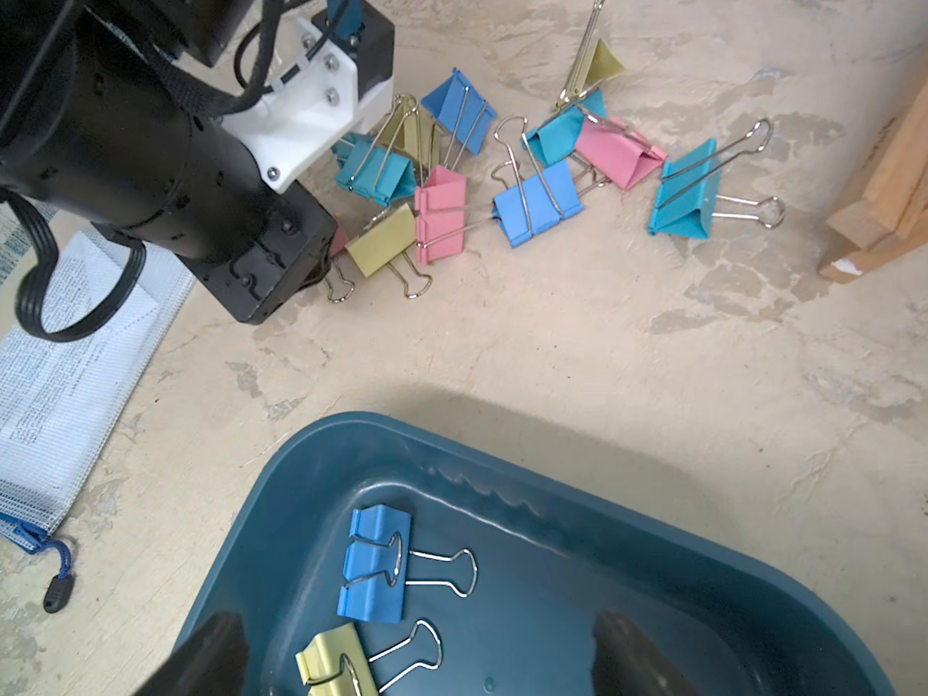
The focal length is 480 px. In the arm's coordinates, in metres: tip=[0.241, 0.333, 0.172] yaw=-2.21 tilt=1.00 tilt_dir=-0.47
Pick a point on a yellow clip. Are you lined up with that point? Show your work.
Yellow clip: pixel (345, 693)
Where the gripper would land, going straight down: (503, 653)
Offset right in the image ≈ -0.071 m
Offset up in the image ≈ -0.015 m
Image right, in the arm's axes = (cos(yaw), sin(yaw)) = (cos(-2.21), sin(-2.21)) = (-0.597, -0.803)
Image up, in the arm's axes = (-sin(yaw), cos(yaw)) = (0.803, -0.597)
Move = offset right * image right + offset up * image up = -0.071 * (-0.597, -0.803) + (-0.015) * (0.803, -0.597) = (0.030, 0.066) m
Target = tip + move = (0.241, 0.333) + (0.030, 0.066) = (0.271, 0.399) m
Length of the move = sqrt(0.030^2 + 0.066^2) = 0.072 m
Lined up (within 0.02 m)? 0.072 >= 0.02, so no
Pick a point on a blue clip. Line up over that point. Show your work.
Blue clip: pixel (374, 575)
Where the gripper would land, going straight down: (503, 653)
Offset right in the image ≈ -0.058 m
Offset up in the image ≈ 0.031 m
Image right, in the arm's axes = (cos(yaw), sin(yaw)) = (cos(-2.21), sin(-2.21)) = (-0.597, -0.803)
Image up, in the arm's axes = (-sin(yaw), cos(yaw)) = (0.803, -0.597)
Move = offset right * image right + offset up * image up = -0.058 * (-0.597, -0.803) + 0.031 * (0.803, -0.597) = (0.060, 0.028) m
Target = tip + move = (0.241, 0.333) + (0.060, 0.028) = (0.301, 0.361) m
Length of the move = sqrt(0.060^2 + 0.028^2) = 0.066 m
Lined up before moving (within 0.02 m)? 0.066 >= 0.02, so no
